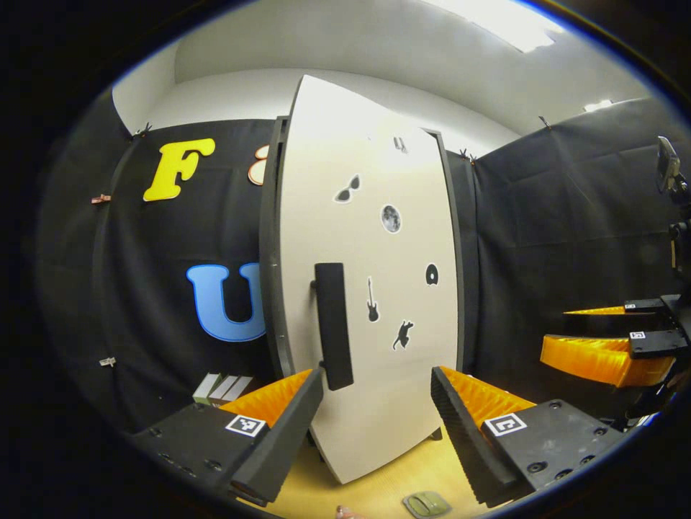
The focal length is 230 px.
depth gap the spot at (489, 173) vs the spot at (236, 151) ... 0.21 m
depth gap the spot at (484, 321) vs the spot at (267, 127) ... 0.15 m
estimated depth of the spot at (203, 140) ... 0.74 m
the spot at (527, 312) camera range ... 0.77 m
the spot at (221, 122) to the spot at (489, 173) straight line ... 1.42 m
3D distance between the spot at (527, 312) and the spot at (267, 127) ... 1.54 m
